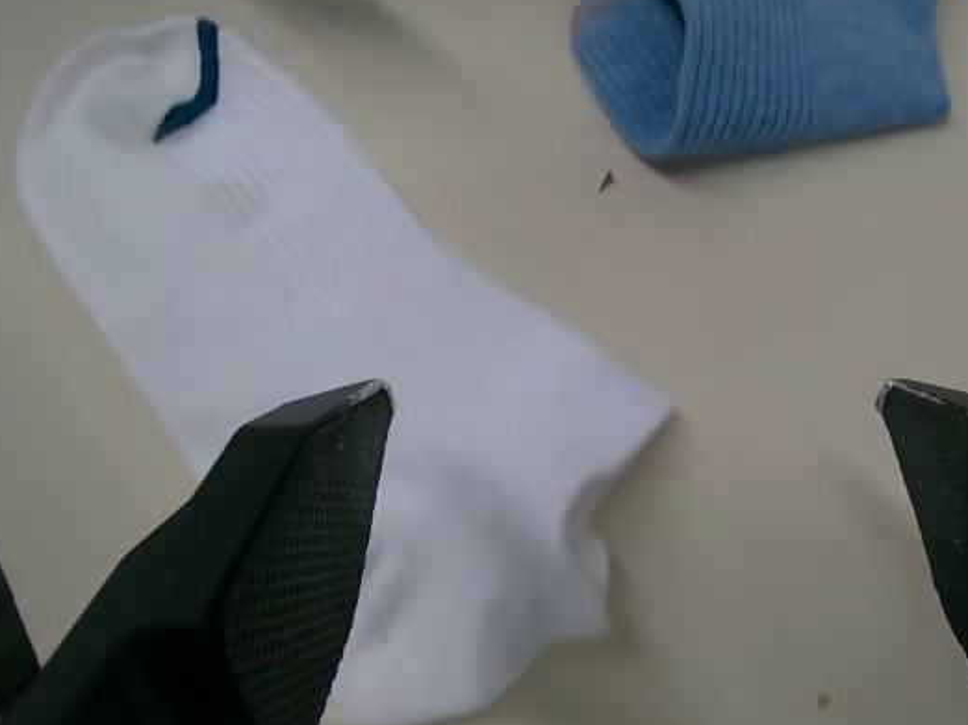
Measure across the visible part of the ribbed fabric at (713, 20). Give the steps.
Real span ≈ 10.5 cm
Edge pixels: (573, 27), (936, 11)
Apparent span = sqrt((936 - 573)^2 + (27 - 11)^2) = 363 px
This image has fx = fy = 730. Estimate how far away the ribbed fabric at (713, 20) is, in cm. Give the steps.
Depth = focal length * real span / apparent span = 730 * 10.5 / 363 = 21.1 cm
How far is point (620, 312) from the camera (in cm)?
17.5
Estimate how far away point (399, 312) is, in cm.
17.6
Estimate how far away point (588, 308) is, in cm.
17.7
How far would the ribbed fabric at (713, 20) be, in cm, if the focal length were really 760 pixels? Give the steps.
Depth = focal length * real span / apparent span = 760 * 10.5 / 363 = 22.0 cm
